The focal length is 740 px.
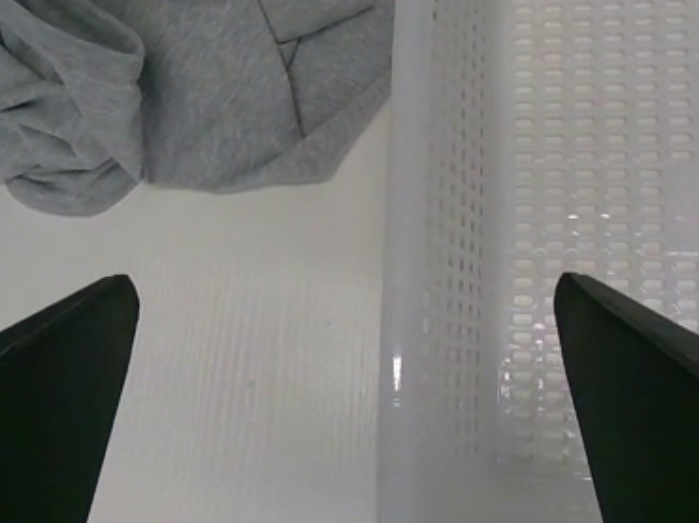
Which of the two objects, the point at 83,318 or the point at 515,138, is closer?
the point at 83,318

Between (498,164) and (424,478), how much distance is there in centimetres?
17.7

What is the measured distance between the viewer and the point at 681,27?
380 mm

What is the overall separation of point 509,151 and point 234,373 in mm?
191

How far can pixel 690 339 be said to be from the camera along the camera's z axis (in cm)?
10.7

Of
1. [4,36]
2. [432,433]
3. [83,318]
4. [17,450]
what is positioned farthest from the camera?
[4,36]

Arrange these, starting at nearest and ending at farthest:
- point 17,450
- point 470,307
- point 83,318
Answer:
point 17,450, point 83,318, point 470,307

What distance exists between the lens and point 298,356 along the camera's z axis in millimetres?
401

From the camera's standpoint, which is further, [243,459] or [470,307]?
[243,459]

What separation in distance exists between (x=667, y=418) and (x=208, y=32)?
0.357m

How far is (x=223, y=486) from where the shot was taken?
15.65 inches

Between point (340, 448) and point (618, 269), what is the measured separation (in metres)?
0.169

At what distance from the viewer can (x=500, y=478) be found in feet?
1.203

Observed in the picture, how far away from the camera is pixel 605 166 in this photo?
0.377 meters

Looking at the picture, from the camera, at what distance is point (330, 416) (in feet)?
1.285

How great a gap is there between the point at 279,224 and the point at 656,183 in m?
0.201

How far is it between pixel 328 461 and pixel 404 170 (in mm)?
172

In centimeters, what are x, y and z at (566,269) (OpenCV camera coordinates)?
(11.0, 0.4, 37.3)

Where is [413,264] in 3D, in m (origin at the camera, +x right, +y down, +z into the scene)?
(0.025, 0.001, 0.289)

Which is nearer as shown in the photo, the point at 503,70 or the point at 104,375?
the point at 104,375

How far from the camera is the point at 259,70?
1.357 ft

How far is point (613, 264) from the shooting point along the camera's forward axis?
36.9 centimetres

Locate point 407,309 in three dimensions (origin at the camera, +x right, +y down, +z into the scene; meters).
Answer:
(0.022, 0.018, 0.285)
